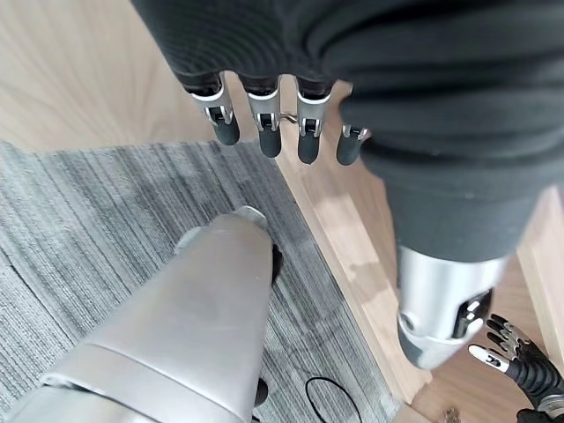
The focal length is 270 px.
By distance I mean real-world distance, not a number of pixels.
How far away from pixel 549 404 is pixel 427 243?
0.498 m

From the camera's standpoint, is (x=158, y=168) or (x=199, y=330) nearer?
(x=199, y=330)

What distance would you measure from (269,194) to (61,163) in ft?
1.318

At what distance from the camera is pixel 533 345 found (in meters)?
0.404

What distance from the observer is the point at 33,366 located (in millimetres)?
477

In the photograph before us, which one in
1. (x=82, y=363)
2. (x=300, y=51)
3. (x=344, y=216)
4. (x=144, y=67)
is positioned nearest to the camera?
(x=300, y=51)

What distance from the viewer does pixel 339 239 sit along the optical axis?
26.34 inches

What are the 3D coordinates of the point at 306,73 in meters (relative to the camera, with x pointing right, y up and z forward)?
(0.004, 0.038, 0.068)

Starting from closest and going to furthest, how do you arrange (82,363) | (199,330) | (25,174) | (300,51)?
(300,51) < (82,363) < (199,330) < (25,174)

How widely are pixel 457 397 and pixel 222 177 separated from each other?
0.804m

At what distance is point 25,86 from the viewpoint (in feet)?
0.833

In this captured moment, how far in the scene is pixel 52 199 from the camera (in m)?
0.493

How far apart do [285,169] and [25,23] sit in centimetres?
49.9

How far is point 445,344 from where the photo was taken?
82mm

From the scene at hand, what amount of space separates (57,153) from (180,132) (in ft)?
0.733

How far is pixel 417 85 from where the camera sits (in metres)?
0.050

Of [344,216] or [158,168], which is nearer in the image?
[158,168]

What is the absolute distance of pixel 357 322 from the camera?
754 millimetres

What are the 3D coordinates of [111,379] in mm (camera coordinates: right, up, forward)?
(-77, -66, 120)

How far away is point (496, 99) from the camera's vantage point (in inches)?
1.76

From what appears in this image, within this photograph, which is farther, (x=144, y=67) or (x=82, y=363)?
(x=144, y=67)

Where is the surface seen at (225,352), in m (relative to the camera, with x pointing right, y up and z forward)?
(-0.036, -0.072, 0.157)

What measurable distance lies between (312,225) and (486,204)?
24.69 inches
